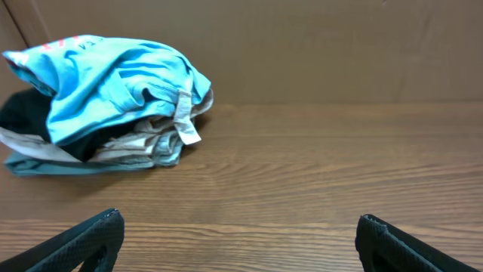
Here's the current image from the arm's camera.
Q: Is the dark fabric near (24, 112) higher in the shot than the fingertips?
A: yes
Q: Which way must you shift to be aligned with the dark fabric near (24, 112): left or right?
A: left
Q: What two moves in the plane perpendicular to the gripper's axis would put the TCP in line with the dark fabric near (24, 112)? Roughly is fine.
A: left 30cm, down 4cm
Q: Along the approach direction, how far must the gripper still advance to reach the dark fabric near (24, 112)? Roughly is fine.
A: 24cm
